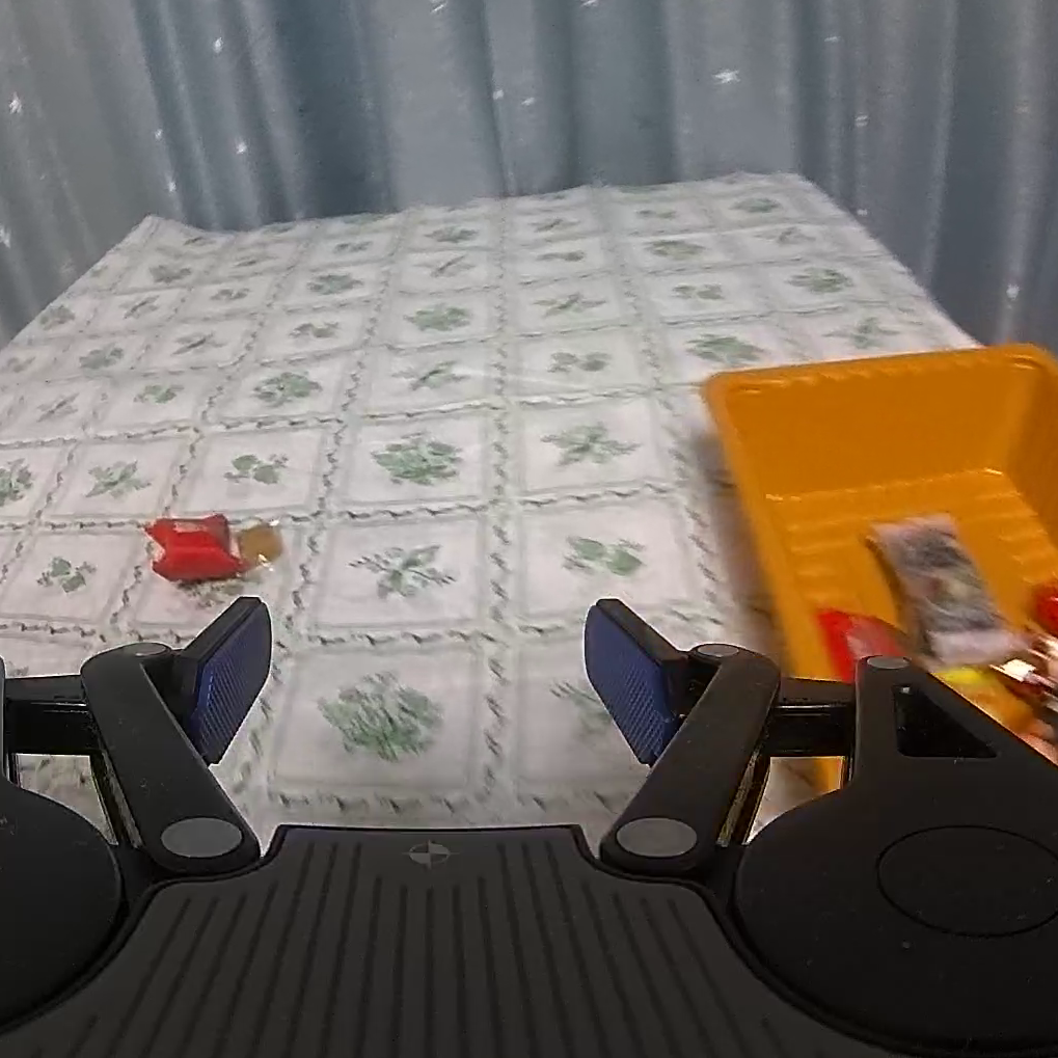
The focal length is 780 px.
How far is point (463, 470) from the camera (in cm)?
44.1
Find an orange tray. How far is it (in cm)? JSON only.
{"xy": [992, 437], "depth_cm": 34.7}
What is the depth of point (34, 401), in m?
0.596
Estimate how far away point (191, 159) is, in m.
0.862
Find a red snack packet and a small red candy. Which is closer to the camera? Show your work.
Red snack packet: at (853, 634), depth ≈ 25.2 cm
Small red candy: at (196, 550), depth ≈ 38.7 cm
Depths: 25.2 < 38.7
Closer to the camera: red snack packet
